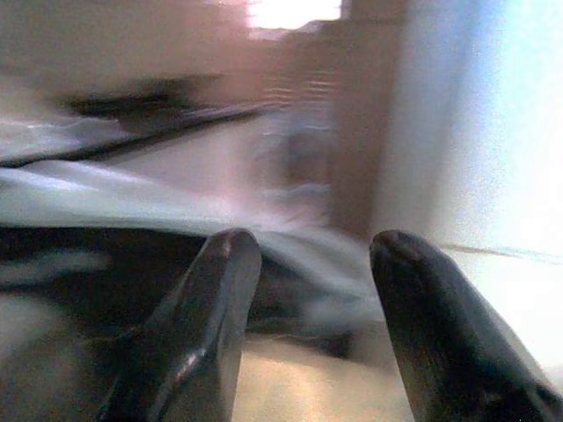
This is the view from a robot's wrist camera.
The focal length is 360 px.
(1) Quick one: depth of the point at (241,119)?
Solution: About 90.3 cm.
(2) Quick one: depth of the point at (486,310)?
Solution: About 6.3 cm.
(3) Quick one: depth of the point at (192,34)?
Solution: About 87.4 cm.
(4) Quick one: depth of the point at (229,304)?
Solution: About 6.6 cm.
